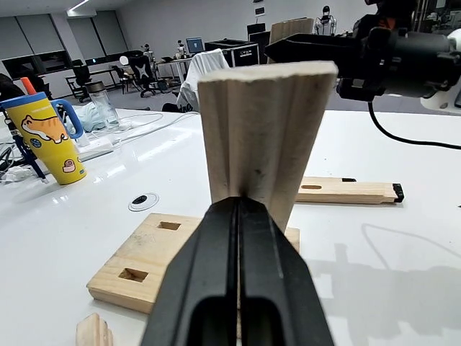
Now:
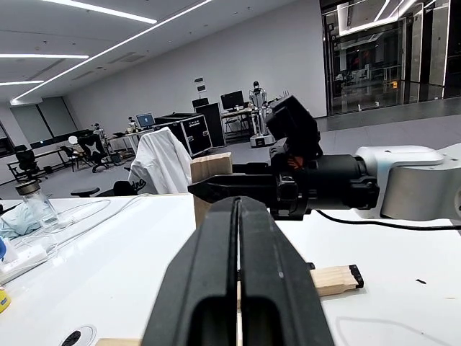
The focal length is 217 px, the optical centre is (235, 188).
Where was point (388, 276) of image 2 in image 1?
[430, 198]
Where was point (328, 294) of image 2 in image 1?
[363, 202]
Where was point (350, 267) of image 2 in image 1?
[394, 184]
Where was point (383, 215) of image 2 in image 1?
[457, 105]
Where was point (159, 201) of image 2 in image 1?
hidden
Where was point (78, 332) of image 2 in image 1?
[145, 196]
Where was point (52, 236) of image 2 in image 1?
[115, 135]
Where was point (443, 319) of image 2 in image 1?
out of view
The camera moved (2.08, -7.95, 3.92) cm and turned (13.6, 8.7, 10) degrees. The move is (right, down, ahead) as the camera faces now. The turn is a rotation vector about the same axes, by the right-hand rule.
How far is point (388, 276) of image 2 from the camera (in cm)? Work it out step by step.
In image 1: (430, 198)
Lens distortion: small
With the camera's turn undone = (430, 198) rotated by (-13.6, -8.7, -10) degrees = (384, 218)
Disparity in y = 218 − 276 = -58 px
Pixels from centre = 218 − 188 = 30 px
Depth = (focal length × move down − pixels from centre × move ahead) ÷ disparity = (217 × (-7.95) − 30 × 3.92) ÷ (-58) = (-1725.15 − 117.6) ÷ (-58) = -1842.75 ÷ (-58) = 31.8 cm
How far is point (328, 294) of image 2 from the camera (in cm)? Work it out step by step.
In image 1: (363, 202)
Lens distortion: small
With the camera's turn undone = (363, 202) rotated by (-13.6, -8.7, -10) degrees = (330, 233)
Disparity in y = 233 − 294 = -61 px
Pixels from centre = 233 − 188 = 45 px
Depth = (focal length × move down − pixels from centre × move ahead) ÷ disparity = (217 × (-7.95) − 45 × 3.92) ÷ (-61) = (-1725.15 − 176.4) ÷ (-61) = -1901.55 ÷ (-61) = 31.2 cm
